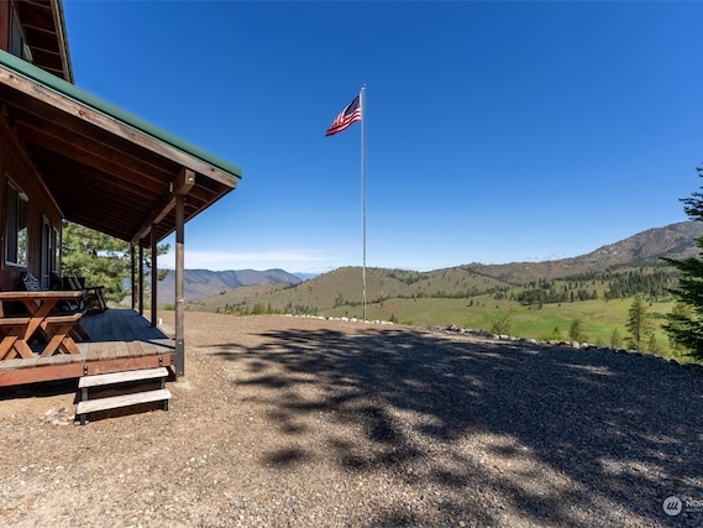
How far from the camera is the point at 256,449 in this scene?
343 centimetres

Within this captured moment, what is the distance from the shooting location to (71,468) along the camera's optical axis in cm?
304

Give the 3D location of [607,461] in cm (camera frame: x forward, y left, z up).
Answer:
(323, -218, -168)

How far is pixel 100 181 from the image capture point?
6692mm

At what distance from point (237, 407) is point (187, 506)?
1832mm

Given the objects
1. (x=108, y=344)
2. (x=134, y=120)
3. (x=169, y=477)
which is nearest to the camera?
(x=169, y=477)

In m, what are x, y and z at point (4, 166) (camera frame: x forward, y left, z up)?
(4.86, 4.28, 1.21)

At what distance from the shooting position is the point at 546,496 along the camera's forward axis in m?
2.75

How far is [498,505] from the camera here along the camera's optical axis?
104 inches

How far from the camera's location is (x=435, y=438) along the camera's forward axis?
3.66m

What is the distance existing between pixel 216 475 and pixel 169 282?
6318 cm

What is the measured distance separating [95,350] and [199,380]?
4.21 feet

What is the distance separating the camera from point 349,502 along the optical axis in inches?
106

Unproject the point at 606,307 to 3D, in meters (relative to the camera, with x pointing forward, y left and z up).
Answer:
(52.62, -35.22, -5.97)

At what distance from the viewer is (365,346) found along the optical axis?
812 cm

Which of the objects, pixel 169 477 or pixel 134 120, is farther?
pixel 134 120

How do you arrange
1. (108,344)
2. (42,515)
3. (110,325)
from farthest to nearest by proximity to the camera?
(110,325), (108,344), (42,515)

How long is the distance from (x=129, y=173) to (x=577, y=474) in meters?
6.33

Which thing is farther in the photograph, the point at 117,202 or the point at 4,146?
the point at 117,202

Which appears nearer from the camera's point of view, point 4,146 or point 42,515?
point 42,515

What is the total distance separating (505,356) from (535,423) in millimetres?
3266

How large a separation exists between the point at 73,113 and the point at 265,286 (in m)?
74.3

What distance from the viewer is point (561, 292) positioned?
237 feet
